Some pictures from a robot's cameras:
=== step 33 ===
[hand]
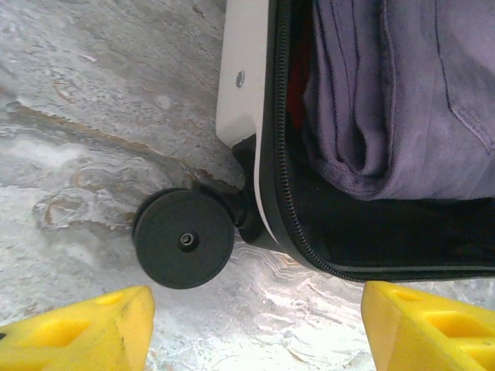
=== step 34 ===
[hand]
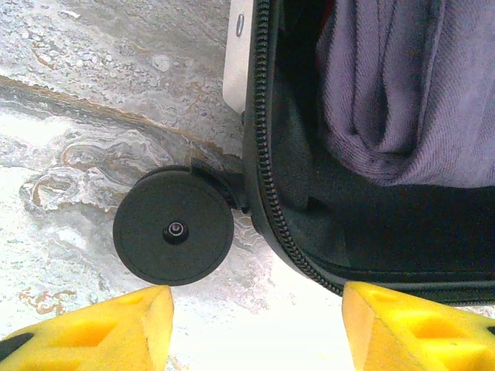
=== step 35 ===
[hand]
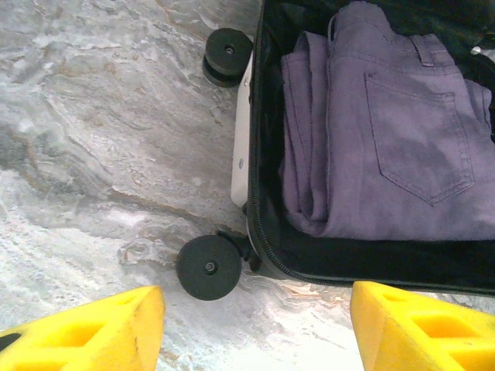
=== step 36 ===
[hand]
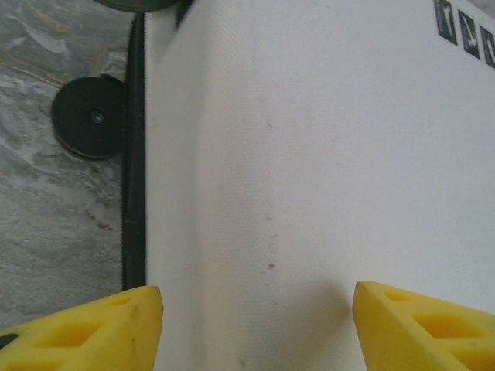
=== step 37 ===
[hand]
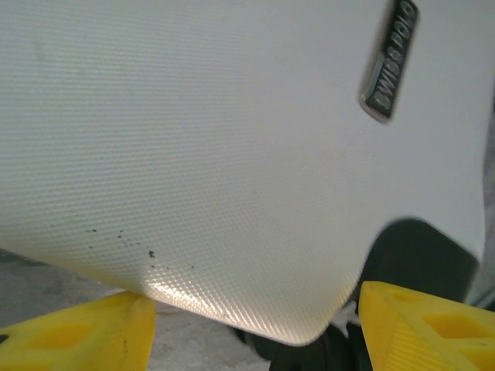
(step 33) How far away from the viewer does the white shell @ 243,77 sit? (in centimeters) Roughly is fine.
18 cm.
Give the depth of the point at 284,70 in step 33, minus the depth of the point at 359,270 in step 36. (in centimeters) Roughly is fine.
4 cm.
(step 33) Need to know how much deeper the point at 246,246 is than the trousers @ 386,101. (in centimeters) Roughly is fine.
6 cm.
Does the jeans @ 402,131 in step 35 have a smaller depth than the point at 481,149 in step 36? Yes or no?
No.
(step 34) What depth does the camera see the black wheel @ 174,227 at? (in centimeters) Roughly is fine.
15 cm.
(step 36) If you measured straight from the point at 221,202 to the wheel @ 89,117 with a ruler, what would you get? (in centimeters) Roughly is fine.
17 cm.
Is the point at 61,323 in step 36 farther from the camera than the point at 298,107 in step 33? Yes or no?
No.
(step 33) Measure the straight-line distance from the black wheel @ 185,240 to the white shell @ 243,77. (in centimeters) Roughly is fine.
10 cm.
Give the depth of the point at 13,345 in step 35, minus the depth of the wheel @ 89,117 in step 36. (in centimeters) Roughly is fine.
-15 cm.
